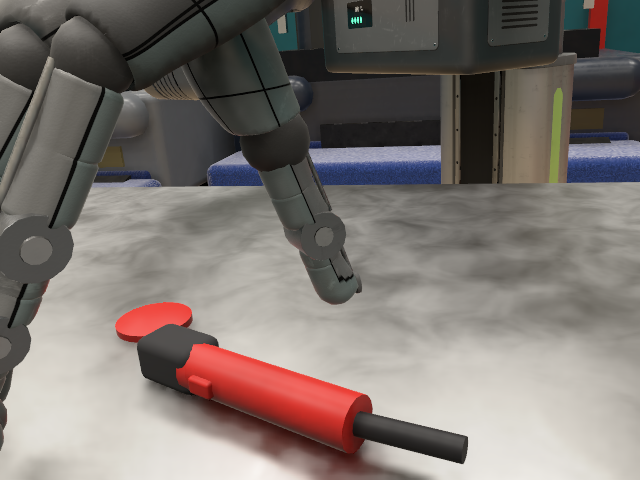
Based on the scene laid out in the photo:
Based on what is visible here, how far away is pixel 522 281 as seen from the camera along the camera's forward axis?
0.45 m

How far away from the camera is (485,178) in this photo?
1.03 meters

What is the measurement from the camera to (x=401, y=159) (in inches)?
110.94

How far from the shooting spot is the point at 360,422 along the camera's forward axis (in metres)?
0.27

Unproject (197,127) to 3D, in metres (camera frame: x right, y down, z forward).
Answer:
(-0.653, -0.600, 3.114)

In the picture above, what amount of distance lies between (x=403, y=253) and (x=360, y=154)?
2534mm

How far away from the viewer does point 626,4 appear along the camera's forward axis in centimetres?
466.3

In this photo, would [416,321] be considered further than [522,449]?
Yes

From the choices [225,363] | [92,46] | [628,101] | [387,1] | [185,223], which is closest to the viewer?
[92,46]

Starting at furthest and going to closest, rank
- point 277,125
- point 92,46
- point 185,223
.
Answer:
point 185,223 > point 277,125 > point 92,46

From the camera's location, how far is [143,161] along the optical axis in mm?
2813

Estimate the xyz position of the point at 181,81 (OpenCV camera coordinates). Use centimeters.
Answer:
(-17.9, -20.5, 75.3)

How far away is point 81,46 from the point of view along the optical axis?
120mm

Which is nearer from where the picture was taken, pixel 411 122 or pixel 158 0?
pixel 158 0

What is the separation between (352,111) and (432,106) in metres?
0.43

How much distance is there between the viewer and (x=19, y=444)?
11.87 inches

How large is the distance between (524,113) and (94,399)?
0.81 m

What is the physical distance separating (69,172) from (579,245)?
47.9cm

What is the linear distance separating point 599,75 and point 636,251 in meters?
2.58

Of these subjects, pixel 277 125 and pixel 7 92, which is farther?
pixel 277 125

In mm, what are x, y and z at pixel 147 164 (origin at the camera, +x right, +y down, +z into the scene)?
(-831, -364, 2813)

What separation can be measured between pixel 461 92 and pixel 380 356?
2.576 ft

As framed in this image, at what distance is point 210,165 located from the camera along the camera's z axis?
3.27 meters
